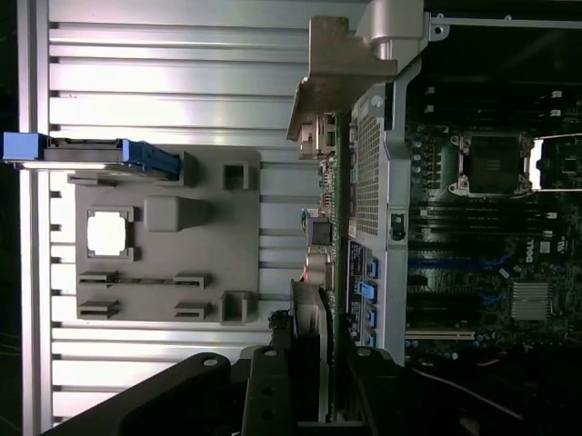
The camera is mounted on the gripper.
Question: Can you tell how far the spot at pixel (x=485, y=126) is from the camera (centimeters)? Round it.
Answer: About 41 centimeters.

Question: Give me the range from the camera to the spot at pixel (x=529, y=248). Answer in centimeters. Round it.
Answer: About 42 centimeters.

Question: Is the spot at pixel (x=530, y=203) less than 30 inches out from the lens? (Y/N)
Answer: Y.

